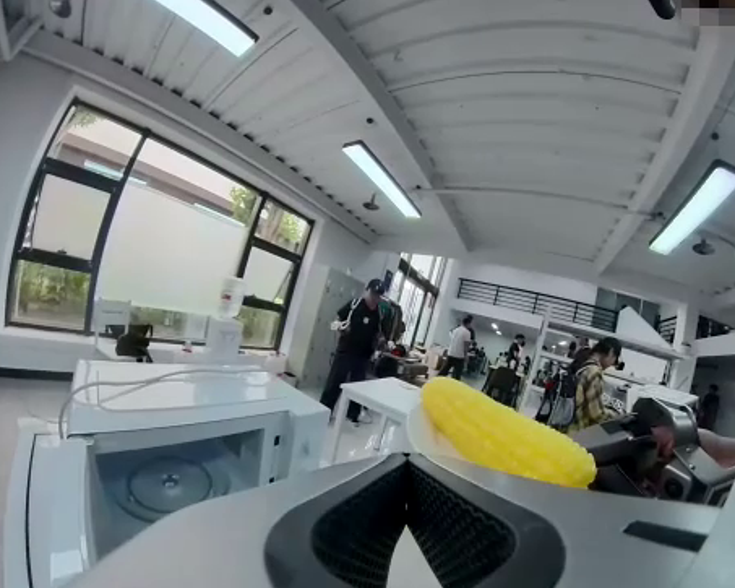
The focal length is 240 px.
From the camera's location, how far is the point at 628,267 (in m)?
2.33

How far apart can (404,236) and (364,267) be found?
995 mm

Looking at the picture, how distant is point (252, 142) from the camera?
107.40 inches

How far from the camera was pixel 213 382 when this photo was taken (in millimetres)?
464

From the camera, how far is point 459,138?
1.89 meters

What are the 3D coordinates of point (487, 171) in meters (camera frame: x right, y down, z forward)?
(1.115, -1.231, 2.145)

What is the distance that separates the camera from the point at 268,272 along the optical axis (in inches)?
146.86

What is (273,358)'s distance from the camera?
10.877 ft

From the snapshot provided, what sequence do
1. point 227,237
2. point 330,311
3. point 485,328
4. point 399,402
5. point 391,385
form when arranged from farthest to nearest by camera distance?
point 485,328 → point 330,311 → point 227,237 → point 391,385 → point 399,402

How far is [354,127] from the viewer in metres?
2.17

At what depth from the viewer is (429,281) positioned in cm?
533.2

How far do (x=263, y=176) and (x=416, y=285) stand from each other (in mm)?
3621

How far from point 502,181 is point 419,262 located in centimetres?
324.4

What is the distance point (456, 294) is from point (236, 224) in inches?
167.90

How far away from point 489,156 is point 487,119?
42.2cm

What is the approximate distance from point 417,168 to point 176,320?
10.525 feet

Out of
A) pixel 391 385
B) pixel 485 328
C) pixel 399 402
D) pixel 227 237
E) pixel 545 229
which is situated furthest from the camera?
pixel 485 328

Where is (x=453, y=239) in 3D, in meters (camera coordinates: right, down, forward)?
(1.389, -0.926, 3.903)

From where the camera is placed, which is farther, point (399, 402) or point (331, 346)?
point (331, 346)

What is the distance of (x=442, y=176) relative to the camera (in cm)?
249.0

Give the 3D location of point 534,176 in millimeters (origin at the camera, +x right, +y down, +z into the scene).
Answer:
(1493, -1160, 1917)

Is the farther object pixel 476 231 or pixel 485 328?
pixel 485 328

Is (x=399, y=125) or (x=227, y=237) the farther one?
(x=227, y=237)
